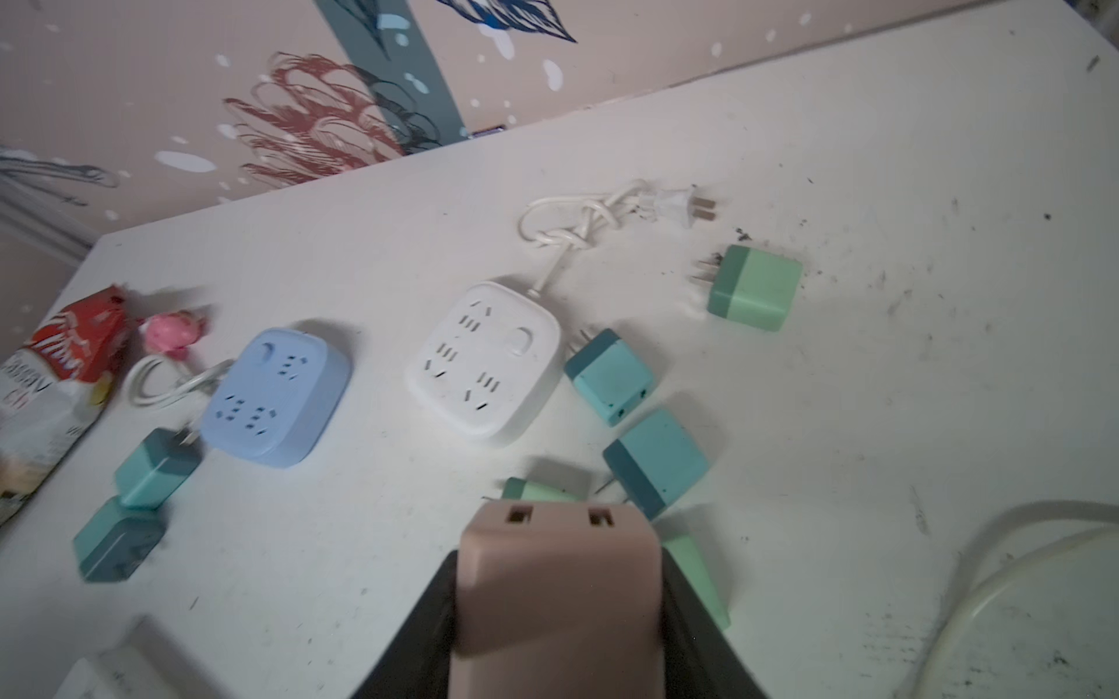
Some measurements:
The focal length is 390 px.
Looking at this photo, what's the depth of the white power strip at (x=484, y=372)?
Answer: 26.2 centimeters from the camera.
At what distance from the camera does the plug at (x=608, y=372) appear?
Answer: I'd estimate 24.2 centimeters.
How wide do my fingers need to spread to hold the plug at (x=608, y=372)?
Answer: Maybe 4.7 centimeters.
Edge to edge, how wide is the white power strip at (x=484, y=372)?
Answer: 9.7 centimeters
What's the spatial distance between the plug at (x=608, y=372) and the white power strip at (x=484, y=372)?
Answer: Approximately 8.2 centimeters.
